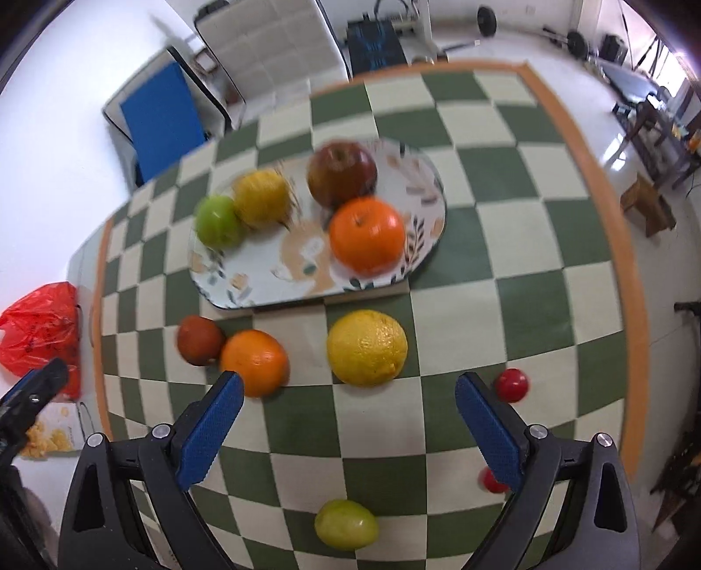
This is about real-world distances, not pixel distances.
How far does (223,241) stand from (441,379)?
0.805 ft

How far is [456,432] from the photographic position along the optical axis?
20.3 centimetres

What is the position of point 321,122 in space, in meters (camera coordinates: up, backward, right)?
(0.221, -0.289, -0.034)

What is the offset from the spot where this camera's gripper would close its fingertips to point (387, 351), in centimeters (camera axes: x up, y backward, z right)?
(-0.1, -5.2, 2.6)

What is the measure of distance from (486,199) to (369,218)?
12.9cm

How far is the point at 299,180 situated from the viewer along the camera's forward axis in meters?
0.267

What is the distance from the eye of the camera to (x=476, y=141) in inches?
9.34

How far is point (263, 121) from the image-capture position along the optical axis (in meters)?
0.316

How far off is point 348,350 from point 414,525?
203 millimetres

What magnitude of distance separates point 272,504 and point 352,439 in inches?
5.45

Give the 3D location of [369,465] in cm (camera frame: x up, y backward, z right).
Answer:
(-15.7, -21.6, 2.0)

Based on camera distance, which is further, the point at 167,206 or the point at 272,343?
the point at 167,206

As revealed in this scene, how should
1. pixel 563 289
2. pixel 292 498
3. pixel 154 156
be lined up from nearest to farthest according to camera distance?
pixel 563 289, pixel 292 498, pixel 154 156

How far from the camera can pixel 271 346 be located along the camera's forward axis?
224 mm

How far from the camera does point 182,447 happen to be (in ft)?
0.198

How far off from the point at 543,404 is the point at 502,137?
0.924 feet

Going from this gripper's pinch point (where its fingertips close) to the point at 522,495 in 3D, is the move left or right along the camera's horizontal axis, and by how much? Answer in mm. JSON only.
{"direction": "right", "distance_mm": 41}

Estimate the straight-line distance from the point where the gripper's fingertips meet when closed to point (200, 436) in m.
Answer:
0.078

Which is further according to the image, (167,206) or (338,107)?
(167,206)

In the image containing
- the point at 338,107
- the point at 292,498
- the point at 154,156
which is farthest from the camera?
the point at 154,156

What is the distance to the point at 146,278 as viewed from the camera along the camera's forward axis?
328 mm

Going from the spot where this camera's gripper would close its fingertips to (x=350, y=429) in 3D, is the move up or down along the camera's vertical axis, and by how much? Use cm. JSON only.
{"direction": "down", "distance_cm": 8.4}

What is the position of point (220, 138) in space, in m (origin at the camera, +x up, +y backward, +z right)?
(0.248, -0.335, -0.201)

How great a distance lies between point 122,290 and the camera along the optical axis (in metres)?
0.346

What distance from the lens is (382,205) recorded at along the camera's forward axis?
200 mm
